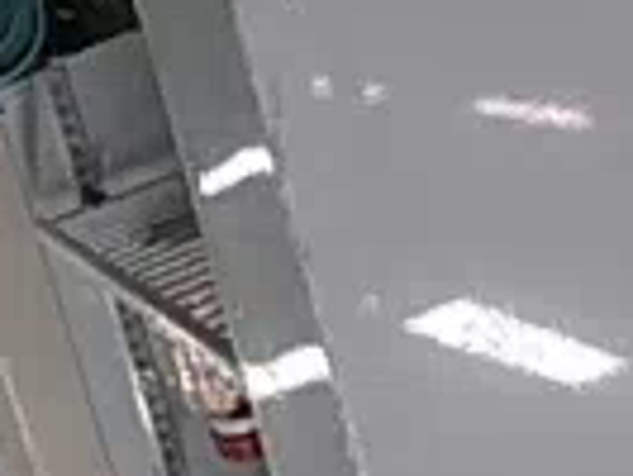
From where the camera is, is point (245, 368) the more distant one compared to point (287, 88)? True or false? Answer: True.
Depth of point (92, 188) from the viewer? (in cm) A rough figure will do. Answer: Looks like 66 cm.
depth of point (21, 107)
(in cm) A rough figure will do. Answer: Roughly 64 cm.
